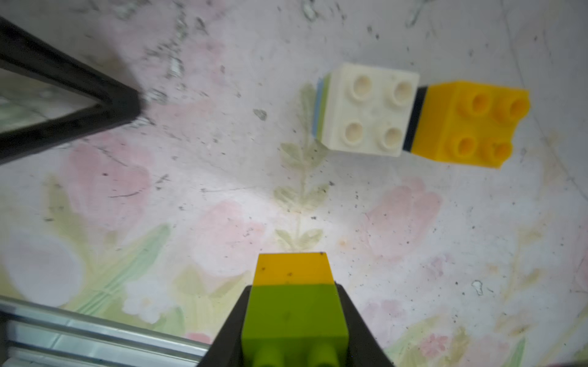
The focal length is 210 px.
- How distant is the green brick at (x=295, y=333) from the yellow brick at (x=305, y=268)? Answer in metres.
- 0.025 m
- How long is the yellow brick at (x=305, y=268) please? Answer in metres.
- 0.031 m
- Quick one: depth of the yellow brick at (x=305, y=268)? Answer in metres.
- 0.085 m
